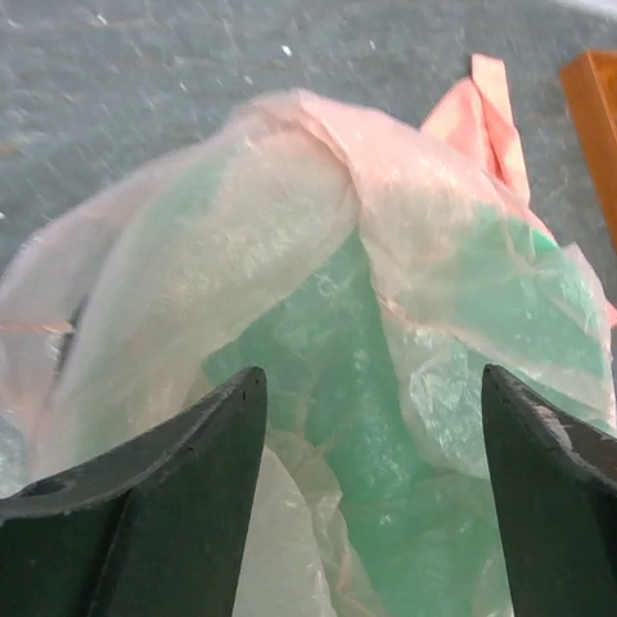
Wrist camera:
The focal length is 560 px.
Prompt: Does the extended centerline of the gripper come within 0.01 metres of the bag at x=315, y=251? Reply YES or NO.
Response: NO.

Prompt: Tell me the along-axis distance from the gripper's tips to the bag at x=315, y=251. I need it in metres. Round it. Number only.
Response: 0.06

